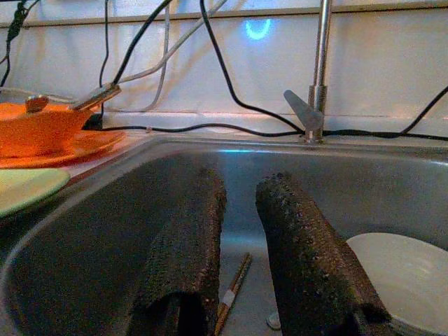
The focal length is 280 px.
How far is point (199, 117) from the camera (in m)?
0.53
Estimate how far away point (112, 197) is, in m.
0.31
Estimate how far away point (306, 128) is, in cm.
41.8
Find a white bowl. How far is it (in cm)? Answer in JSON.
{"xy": [407, 269], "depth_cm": 35.7}
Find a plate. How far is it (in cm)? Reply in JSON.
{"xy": [89, 143], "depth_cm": 40.1}
